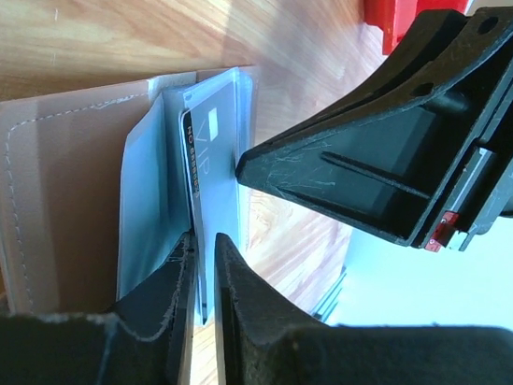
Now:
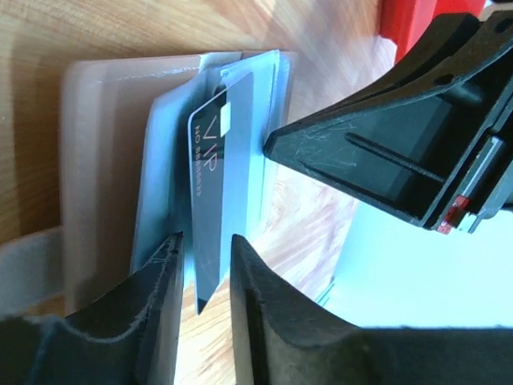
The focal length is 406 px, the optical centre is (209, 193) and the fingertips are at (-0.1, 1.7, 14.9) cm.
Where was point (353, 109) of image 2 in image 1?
[327, 127]
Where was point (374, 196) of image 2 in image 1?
[355, 216]
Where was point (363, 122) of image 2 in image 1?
[338, 140]
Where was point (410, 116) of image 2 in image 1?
[390, 129]
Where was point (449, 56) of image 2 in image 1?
[431, 61]
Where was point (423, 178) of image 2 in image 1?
[407, 195]
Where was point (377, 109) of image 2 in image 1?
[352, 126]
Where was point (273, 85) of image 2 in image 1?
[236, 103]
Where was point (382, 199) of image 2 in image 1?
[365, 218]
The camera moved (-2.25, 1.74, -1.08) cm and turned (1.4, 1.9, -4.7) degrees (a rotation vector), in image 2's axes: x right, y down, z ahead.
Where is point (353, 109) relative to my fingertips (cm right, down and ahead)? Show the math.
Same point in image 1: (327, 127)
Lens distortion: small
With the camera's turn undone = (327, 127) rotated by (-1.4, -1.9, 4.7) degrees = (317, 147)
Shift in y = 147 - 109 = 38 px
Pixels from centre = 147 - 193 = -46 px
Depth = (focal length · move down - pixels from centre · move ahead) / shift = (406 · 1.74 - (-46) · (-1.08)) / 38 = (706.44 - 49.68) / 38 = 656.76 / 38 = 17.3 cm
Right of the camera = (x - centre x) · depth / focal length = (353 - 209) · 17.3 / 406 = 6.1 cm
Down from the camera = (y - centre y) · depth / focal length = (109 - 193) · 17.3 / 406 = -3.6 cm
From the fingertips = (right, down, depth) - fingertips = (6.1, -3.6, 17.3) - (-0.1, 1.7, 14.9) = (6.2, -5.3, 2.4) cm
Between the fingers? no
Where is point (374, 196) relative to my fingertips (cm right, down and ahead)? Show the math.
Same point in image 1: (355, 216)
Lens distortion: small
With the camera's turn undone = (355, 216) rotated by (-1.4, -1.9, 4.7) degrees = (338, 237)
Shift in y = 237 - 196 = 41 px
Pixels from centre = 237 - 193 = 44 px
Depth = (focal length · move down - pixels from centre · move ahead) / shift = (406 · 1.74 - 44 · (-1.08)) / 41 = (706.44 - (-47.52)) / 41 = 753.96 / 41 = 18.4 cm
Right of the camera = (x - centre x) · depth / focal length = (374 - 209) · 18.4 / 406 = 7.5 cm
Down from the camera = (y - centre y) · depth / focal length = (196 - 193) · 18.4 / 406 = 0.1 cm
From the fingertips = (right, down, depth) - fingertips = (7.5, 0.1, 18.4) - (-0.1, 1.7, 14.9) = (7.6, -1.6, 3.5) cm
Between the fingers? no
